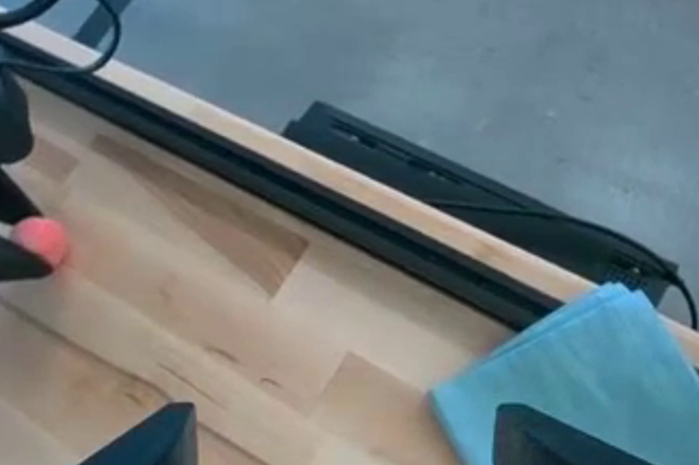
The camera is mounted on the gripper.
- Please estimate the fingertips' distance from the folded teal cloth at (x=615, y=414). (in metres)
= 0.27
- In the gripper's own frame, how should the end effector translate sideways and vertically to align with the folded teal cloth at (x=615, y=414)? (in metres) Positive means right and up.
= 0.14, -0.11
